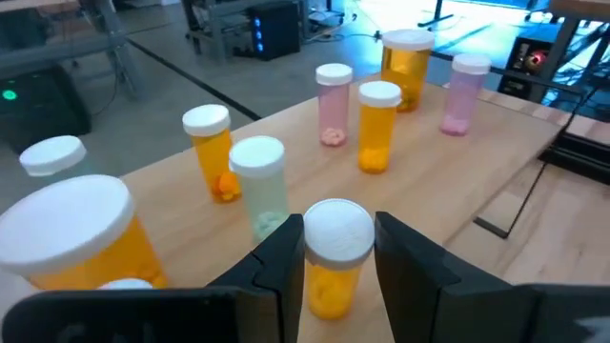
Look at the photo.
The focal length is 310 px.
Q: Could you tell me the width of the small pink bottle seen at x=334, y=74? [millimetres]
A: 22
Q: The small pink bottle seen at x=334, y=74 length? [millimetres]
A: 64
